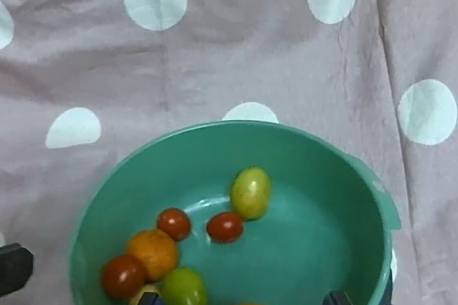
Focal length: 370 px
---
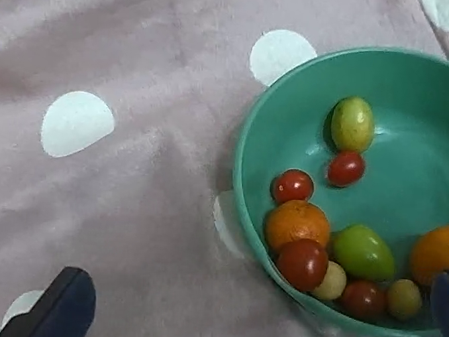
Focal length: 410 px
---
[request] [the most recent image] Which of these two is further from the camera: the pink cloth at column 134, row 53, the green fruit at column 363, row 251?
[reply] pink cloth
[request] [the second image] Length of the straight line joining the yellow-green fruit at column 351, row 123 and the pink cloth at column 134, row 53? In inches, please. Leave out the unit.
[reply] 7.8
